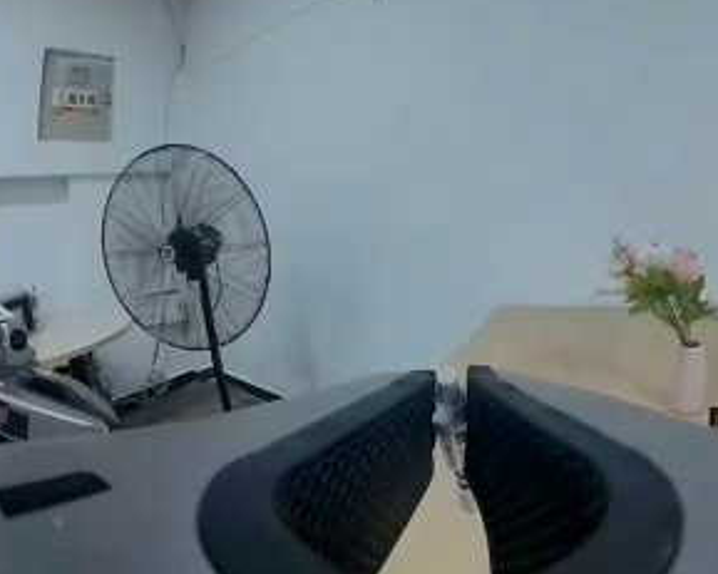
Question: Depth to the surface at column 376, row 31, please. Give it in meters. Reply in plain English.
Answer: 1.31 metres or so.

Question: How far is the surface at column 217, row 108 from where the picture was taken? Give it in meters. Reply in plain English.
Answer: About 2.12 metres.

Question: The vase @ column 689, row 376 vs the surface at column 259, row 23, which is nearer the lens? Reply in plain English.
Answer: I'd say the vase @ column 689, row 376.

Question: Find which of the surface at column 204, row 11 and the surface at column 453, row 147 lies farther from the camera. Reply in plain English.
Answer: The surface at column 204, row 11 is the more distant one.

